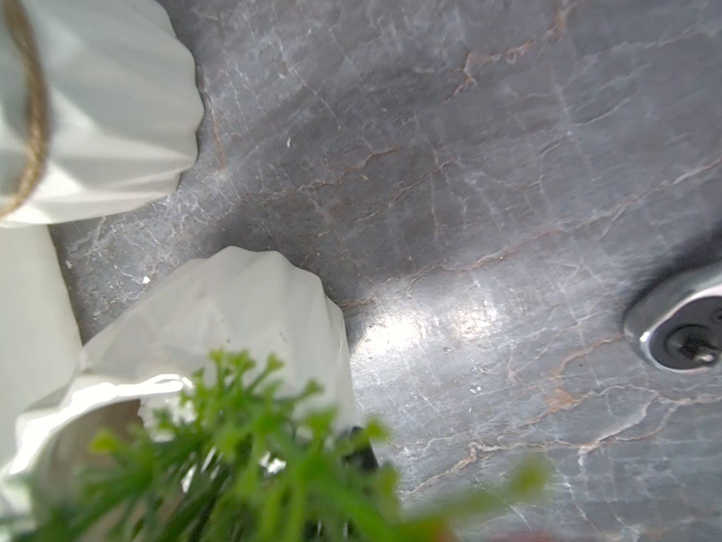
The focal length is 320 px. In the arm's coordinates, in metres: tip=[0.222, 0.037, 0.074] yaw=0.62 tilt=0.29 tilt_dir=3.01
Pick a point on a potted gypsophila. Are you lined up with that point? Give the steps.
Potted gypsophila: at (48, 112)
Spot straight below the gripper: (366, 346)
Gap right in the image ≈ -0.080 m
Gap up in the image ≈ 0.089 m
Image right, in the arm's axes = (cos(yaw), sin(yaw)) = (cos(0.62), sin(0.62)) = (0.814, 0.581)
Image up, in the arm's axes = (-sin(yaw), cos(yaw)) = (-0.581, 0.814)
Move = gap right * image right + gap up * image up = -0.080 * (0.814, 0.581) + 0.089 * (-0.581, 0.814) = (-0.117, 0.026) m
Goal = tip + move = (0.222, 0.037) + (-0.117, 0.026) = (0.105, 0.063) m
Length of the move = sqrt((-0.117)^2 + 0.026^2) = 0.120 m
Lined up (within 0.02 m)? 0.120 >= 0.02, so no
